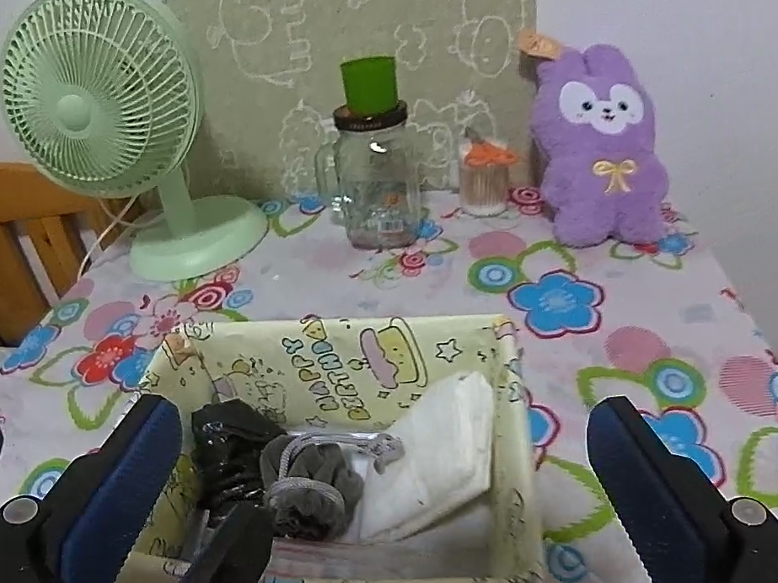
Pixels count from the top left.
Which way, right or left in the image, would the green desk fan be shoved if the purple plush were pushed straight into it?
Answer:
Left.
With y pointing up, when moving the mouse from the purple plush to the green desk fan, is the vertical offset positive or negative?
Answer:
Positive.
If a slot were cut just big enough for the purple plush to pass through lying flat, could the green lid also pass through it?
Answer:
Yes.
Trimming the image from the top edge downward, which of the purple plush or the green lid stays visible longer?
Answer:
The purple plush.
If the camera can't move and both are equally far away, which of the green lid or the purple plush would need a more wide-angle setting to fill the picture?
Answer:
The purple plush.
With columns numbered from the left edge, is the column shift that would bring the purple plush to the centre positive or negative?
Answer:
Negative.
